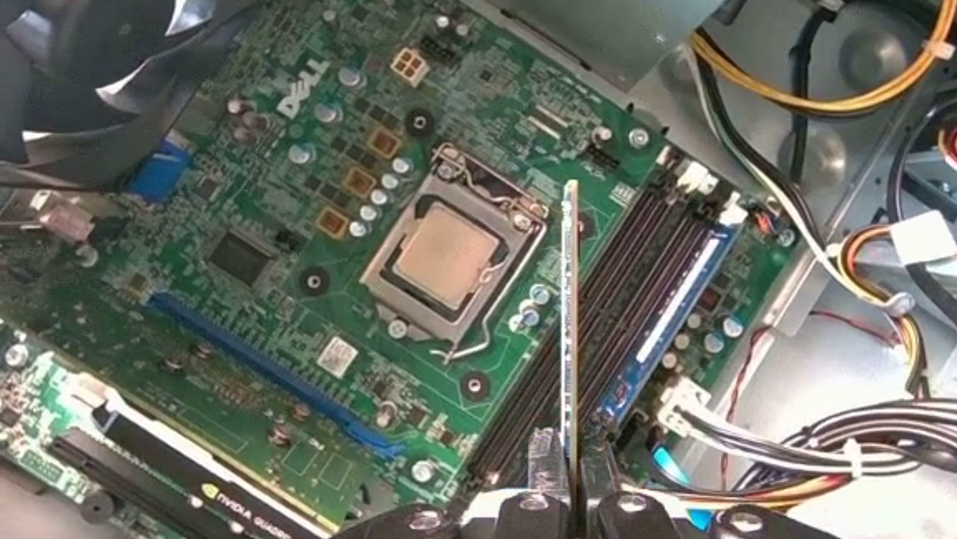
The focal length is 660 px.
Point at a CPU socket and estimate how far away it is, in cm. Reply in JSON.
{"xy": [462, 240], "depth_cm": 25.7}
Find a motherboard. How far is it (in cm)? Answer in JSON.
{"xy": [301, 328], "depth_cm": 25.8}
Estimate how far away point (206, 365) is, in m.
0.226
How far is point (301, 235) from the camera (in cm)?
25.9
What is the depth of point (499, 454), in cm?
25.5
